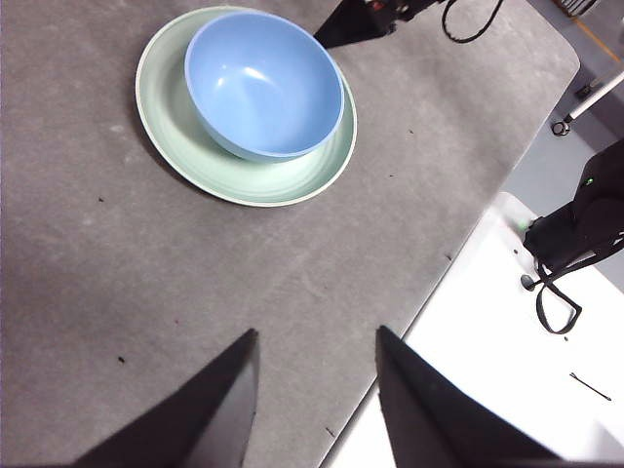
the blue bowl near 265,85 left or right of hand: left
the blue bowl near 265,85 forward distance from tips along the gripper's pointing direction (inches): 14.5
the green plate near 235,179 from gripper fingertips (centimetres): 29.2
